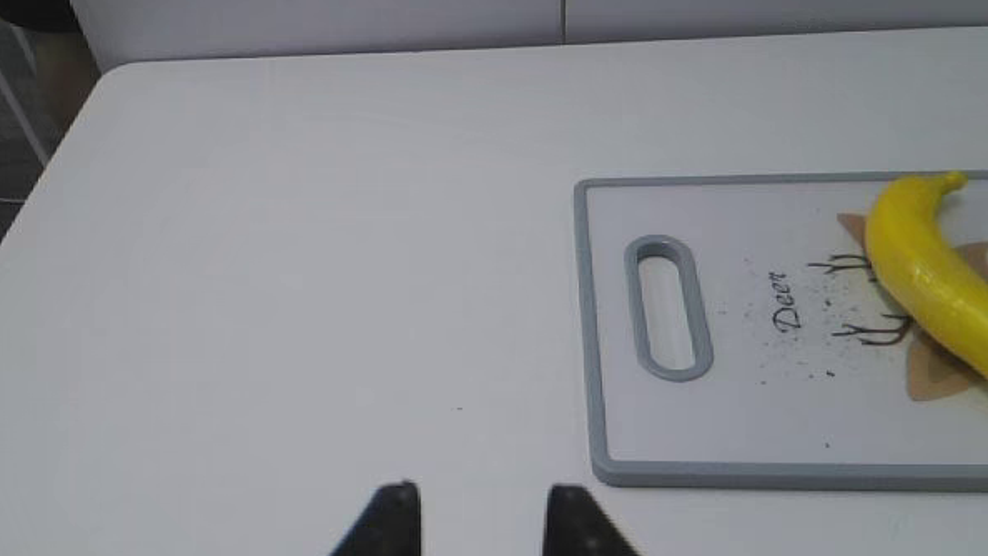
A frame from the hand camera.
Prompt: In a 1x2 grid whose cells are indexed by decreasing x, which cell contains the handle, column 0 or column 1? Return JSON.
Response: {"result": "column 0"}

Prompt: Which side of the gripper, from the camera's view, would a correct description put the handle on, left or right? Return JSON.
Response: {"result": "right"}

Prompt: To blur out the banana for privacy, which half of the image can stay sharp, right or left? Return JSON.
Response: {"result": "left"}

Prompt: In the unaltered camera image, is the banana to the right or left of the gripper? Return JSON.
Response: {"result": "right"}

